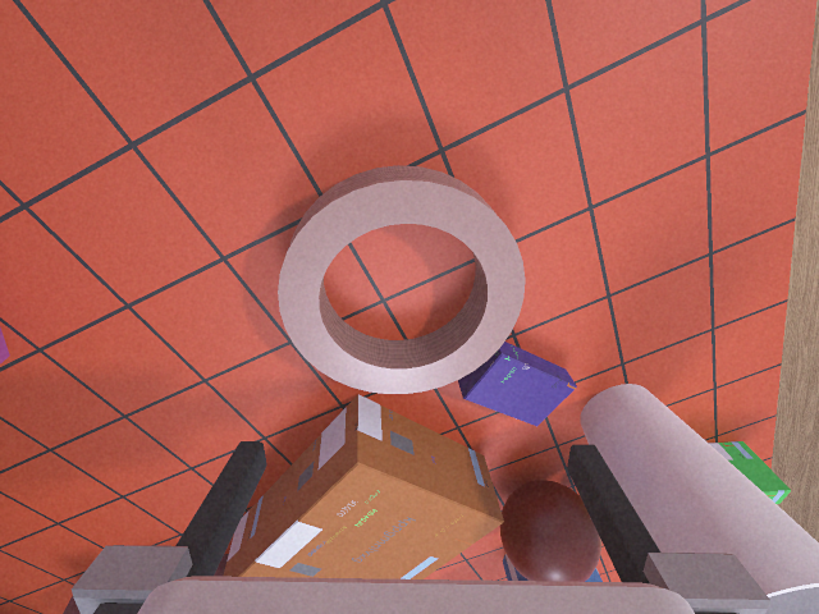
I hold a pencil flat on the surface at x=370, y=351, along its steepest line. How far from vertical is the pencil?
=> 0 deg
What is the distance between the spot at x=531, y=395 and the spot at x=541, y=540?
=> 99 mm
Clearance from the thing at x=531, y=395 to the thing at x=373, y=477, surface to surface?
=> 41 mm
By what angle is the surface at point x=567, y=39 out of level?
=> 0 deg
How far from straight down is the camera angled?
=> 33 deg
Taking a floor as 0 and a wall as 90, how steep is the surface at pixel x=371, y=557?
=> 0 deg
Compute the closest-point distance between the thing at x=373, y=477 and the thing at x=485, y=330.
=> 25 mm
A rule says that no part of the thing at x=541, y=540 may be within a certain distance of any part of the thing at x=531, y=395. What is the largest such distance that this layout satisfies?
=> 59 mm
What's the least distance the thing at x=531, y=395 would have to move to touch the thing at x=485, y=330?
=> 10 mm
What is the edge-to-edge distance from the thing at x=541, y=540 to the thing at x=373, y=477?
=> 28 mm
